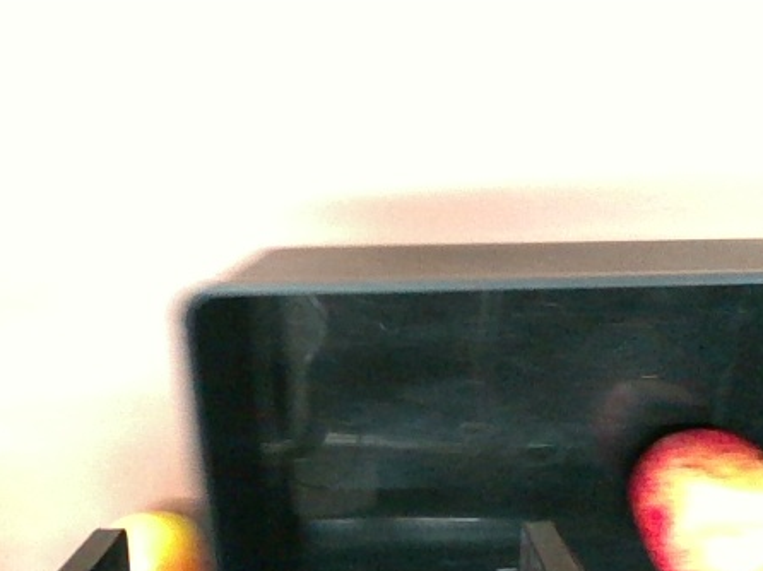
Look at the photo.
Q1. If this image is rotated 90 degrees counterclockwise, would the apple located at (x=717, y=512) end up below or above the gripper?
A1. Above

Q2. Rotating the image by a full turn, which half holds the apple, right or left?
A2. Right

